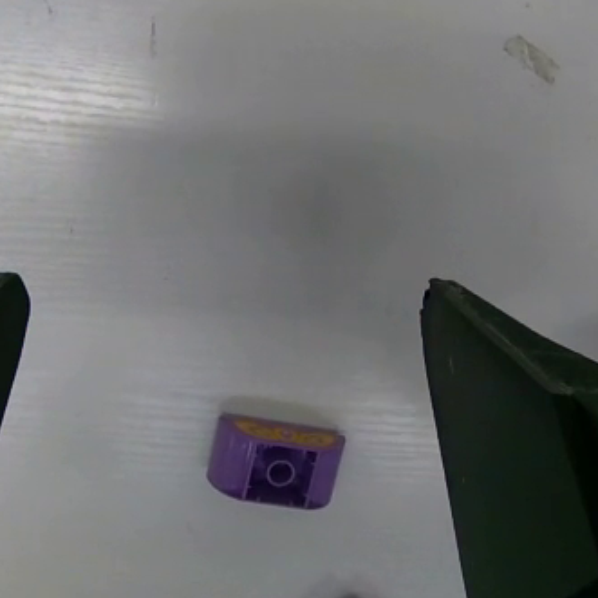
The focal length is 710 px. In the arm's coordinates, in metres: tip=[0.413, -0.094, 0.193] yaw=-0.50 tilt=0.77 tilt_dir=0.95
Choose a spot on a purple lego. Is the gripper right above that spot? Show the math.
Purple lego: at (264, 461)
Going straight down, the gripper lands at: (186, 203)
Error right in the image ≈ 0.036 m
Error up in the image ≈ -0.120 m
Image right, in the arm's axes = (cos(yaw), sin(yaw)) = (cos(-0.50), sin(-0.50)) = (0.878, -0.479)
Image up, in the arm's axes = (-sin(yaw), cos(yaw)) = (0.479, 0.878)
Move = error right * image right + error up * image up = 0.036 * (0.878, -0.479) + (-0.120) * (0.479, 0.878) = (-0.026, -0.123) m
Goal = tip + move = (0.413, -0.094) + (-0.026, -0.123) = (0.387, -0.217) m
Distance to move = sqrt((-0.026)^2 + (-0.123)^2) = 0.126 m
Lined up (within 0.02 m)? 0.126 >= 0.02, so no
